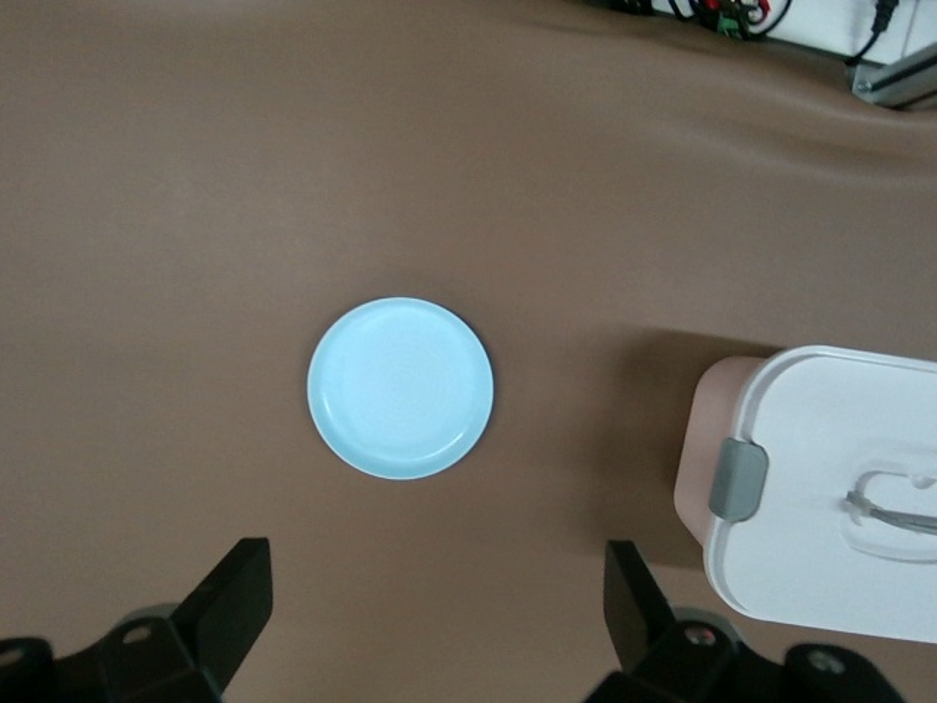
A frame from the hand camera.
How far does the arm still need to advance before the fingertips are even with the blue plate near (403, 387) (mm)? 425 mm in the pointing direction.
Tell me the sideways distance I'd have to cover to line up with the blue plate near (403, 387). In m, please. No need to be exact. Best guess: 0.06 m left.
